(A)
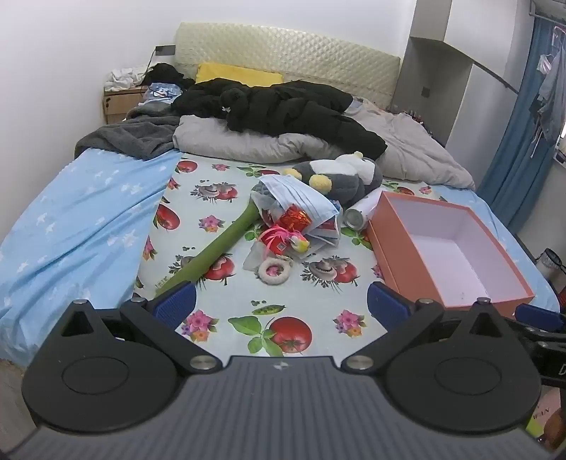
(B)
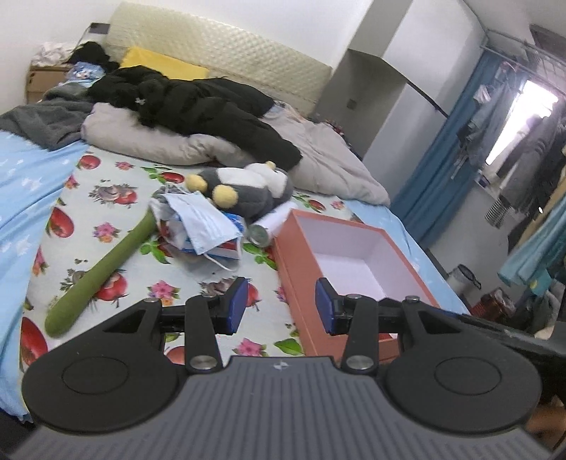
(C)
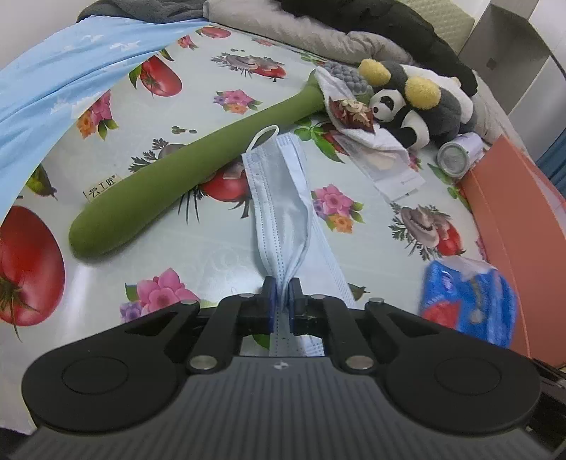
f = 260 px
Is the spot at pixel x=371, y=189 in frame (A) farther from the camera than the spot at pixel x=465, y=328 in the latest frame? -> Yes.
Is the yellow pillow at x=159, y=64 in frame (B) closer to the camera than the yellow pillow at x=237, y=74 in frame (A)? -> Yes.
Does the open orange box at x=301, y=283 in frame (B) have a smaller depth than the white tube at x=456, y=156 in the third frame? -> No.
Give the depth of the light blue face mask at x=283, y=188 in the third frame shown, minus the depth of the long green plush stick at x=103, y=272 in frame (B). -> -16.4 centimetres.
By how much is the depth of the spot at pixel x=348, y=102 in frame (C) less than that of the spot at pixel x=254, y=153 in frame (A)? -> 52.3 centimetres.
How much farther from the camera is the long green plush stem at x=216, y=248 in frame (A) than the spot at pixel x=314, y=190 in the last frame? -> 24.2 centimetres.
